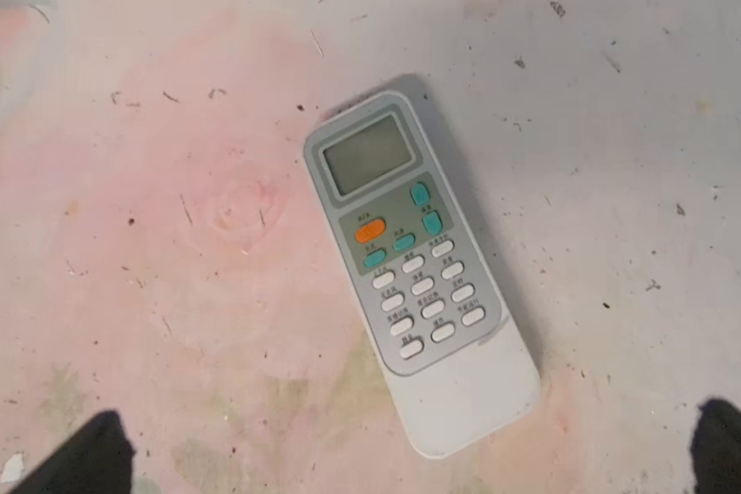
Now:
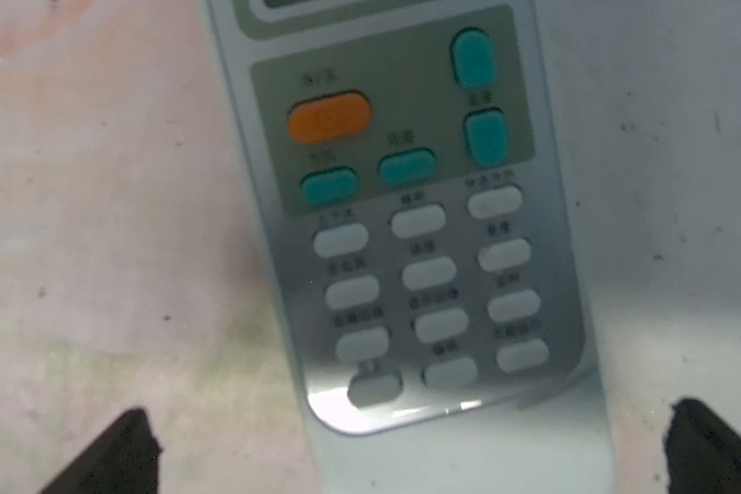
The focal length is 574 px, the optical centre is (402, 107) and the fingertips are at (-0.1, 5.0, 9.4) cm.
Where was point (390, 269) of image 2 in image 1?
[406, 288]
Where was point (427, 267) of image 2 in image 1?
[421, 284]
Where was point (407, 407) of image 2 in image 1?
[428, 355]
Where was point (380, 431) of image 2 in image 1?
[418, 370]
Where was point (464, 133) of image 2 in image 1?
[423, 223]
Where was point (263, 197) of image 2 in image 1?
[350, 270]
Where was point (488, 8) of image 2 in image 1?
[420, 174]
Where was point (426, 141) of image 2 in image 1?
[409, 230]
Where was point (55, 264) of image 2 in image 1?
[270, 340]
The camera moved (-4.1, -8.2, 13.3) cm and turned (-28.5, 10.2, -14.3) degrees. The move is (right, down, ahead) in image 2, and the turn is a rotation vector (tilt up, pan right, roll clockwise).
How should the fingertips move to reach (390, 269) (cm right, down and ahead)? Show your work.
In image 1: (406, 288)
Lens distortion: small
Without the rotation = (406, 288) rotated by (28.5, -10.2, 14.3) degrees = (294, -19)
Disparity in y = -19 - 269 = -288 px
Pixels from centre = -19 - 107 = -126 px
Depth = (focal length * move down - pixels from centre * move ahead) / disparity = (574 * (-8.2) - (-126) * 13.3) / (-288) = (-4706.8 - (-1675.8)) / (-288) = -3031 / (-288) = 10.5 cm
Right of the camera ~ -0.2 cm
Down from the camera ~ 2.8 cm
Offset = (right, down, depth) - fingertips = (-0.2, 2.8, 10.5) - (-0.1, 5.0, 9.4) = (-0.1, -2.2, 1.1) cm
Is that point where the fingertips would close? no
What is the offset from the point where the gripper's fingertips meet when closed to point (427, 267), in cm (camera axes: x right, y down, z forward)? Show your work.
In image 1: (421, 284)
Lens distortion: small
Without the rotation = (421, 284) rotated by (28.5, -10.2, 14.3) degrees = (310, -20)
Disparity in y = -20 - 267 = -287 px
Pixels from centre = -20 - 107 = -127 px
Depth = (focal length * move down - pixels from centre * move ahead) / disparity = (574 * (-8.2) - (-127) * 13.3) / (-287) = (-4706.8 - (-1689.1)) / (-287) = -3017.7 / (-287) = 10.5 cm
Right of the camera ~ 0.4 cm
Down from the camera ~ 2.7 cm
Offset = (right, down, depth) - fingertips = (0.4, 2.7, 10.5) - (-0.1, 5.0, 9.4) = (0.5, -2.3, 1.1) cm
Is that point where the fingertips would close? no
